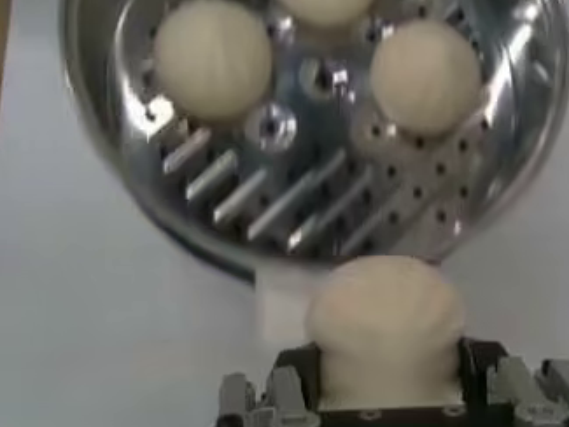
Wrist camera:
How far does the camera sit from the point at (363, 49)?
15.9 inches.

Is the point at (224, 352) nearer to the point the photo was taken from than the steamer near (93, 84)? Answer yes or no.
No.

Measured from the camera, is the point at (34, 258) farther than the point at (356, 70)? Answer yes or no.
Yes.

